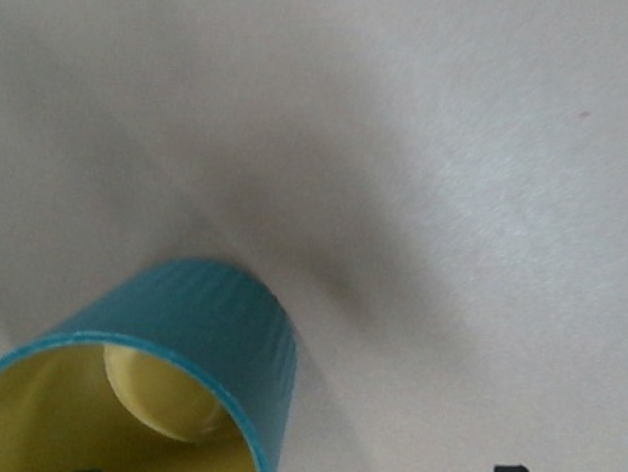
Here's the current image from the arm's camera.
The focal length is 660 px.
depth of the cup @ column 211, row 338: 178 mm
distance from camera to the spot at column 107, row 174: 238 mm
measured depth of the spot at column 218, row 68: 229 mm
the spot at column 389, row 469 depth from viewpoint: 248 mm
